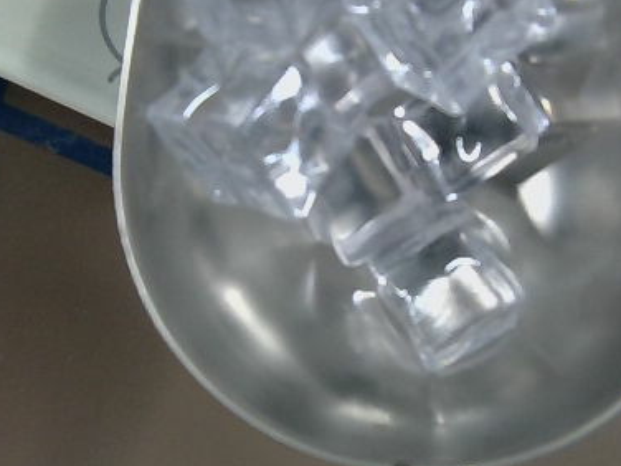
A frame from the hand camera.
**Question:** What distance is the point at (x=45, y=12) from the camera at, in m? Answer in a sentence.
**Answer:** The point at (x=45, y=12) sits about 0.280 meters away.

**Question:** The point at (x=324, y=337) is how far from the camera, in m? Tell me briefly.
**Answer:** Close to 0.134 meters.

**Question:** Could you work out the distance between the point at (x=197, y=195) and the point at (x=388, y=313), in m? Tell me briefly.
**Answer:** Around 0.040 meters, point to point.

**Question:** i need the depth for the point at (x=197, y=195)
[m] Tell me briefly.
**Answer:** 0.140 meters or so.

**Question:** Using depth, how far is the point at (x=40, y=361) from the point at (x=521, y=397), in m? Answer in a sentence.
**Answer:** It comes to 0.227 meters.

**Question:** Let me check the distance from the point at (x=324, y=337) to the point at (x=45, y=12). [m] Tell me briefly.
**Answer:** Close to 0.199 meters.

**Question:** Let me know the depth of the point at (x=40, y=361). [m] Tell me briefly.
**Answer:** Approximately 0.301 meters.

